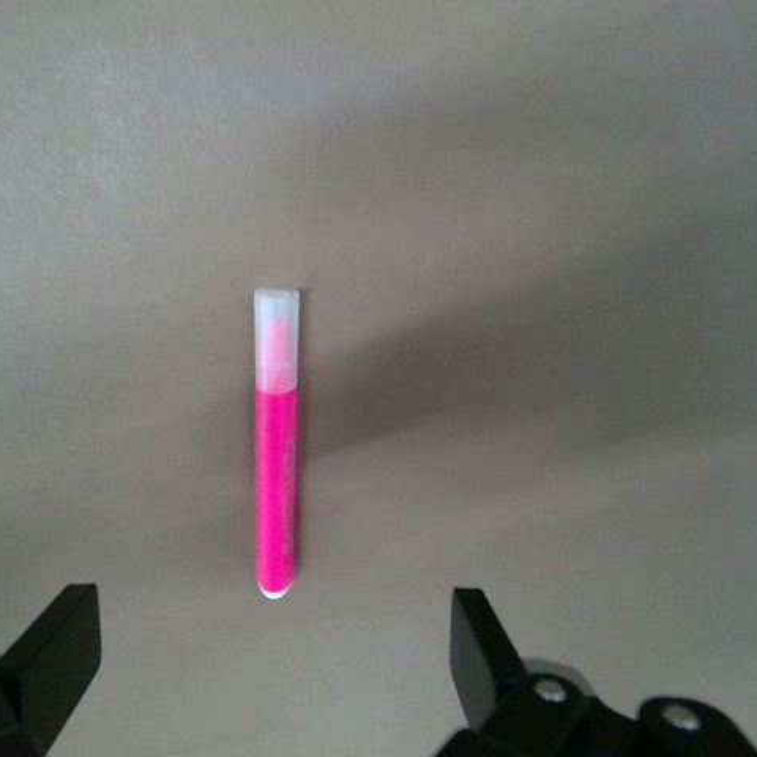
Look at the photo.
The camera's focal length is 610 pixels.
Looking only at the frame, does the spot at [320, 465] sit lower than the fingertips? No.
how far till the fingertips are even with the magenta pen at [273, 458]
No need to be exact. About 8 centimeters, forward only.
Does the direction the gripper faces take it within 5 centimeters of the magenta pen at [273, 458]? Yes.
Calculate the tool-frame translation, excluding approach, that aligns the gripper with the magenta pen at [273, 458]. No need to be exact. You'd move 1 centimeter left and 2 centimeters up.
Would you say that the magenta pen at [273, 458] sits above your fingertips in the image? Yes.
